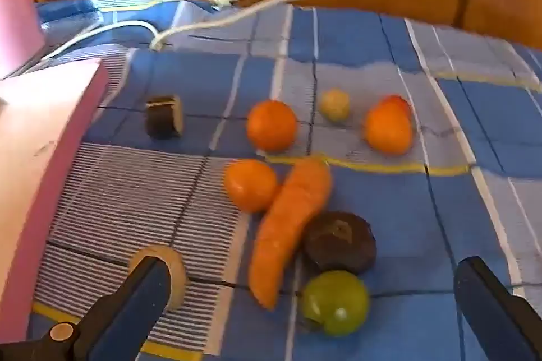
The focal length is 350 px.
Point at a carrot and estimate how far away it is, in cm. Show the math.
Position in the image: (304, 193)
Edges: (263, 218), (300, 237)
Apparent span = √((300 − 263)² + (237 − 218)²) = 42 px
True span ≈ 2.4 cm
Distance = focal length × true span ÷ apparent span = 350 × 2.4 ÷ 42 = 20.0 cm
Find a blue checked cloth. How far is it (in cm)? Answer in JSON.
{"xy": [529, 167], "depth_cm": 26.6}
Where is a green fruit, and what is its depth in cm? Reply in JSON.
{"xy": [335, 297], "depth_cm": 15.3}
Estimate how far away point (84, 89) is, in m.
0.262
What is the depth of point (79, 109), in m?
0.252
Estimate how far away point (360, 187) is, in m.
0.243
